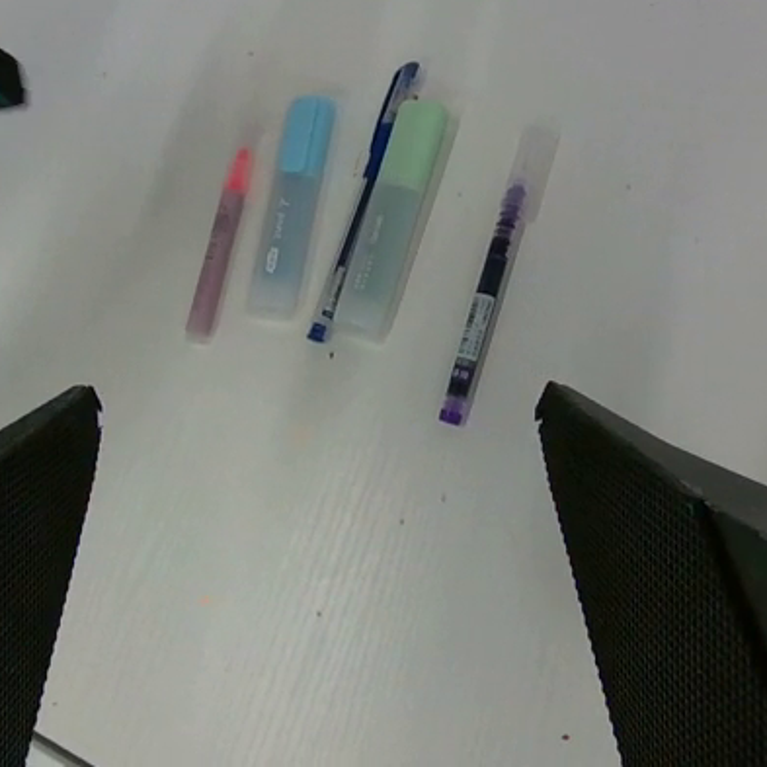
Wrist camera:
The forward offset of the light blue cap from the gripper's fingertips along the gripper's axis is 241 millimeters.
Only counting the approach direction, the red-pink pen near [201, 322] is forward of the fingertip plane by 160 millimeters.
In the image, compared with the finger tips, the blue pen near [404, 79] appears higher.
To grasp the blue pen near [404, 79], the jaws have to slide right.
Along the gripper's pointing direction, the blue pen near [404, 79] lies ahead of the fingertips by 251 millimeters.
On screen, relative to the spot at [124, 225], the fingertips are lower.
